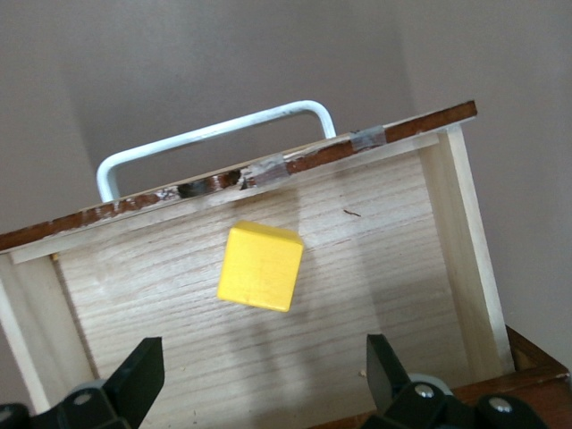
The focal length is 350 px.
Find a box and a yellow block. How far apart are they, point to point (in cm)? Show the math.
Box: at (380, 203), depth ≈ 27.7 cm
Yellow block: at (263, 255), depth ≈ 22.9 cm
Gap in the image plane ≈ 9.7 cm
Depth gap = 27.7 − 22.9 = 4.8 cm
Total distance = √(gap in the image plane² + depth gap²) = √(9.7² + 4.8²) = 10.8 cm
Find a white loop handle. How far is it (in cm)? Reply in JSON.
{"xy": [105, 172], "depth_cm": 23.2}
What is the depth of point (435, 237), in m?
0.28
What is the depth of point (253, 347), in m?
0.28
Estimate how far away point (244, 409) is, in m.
0.29
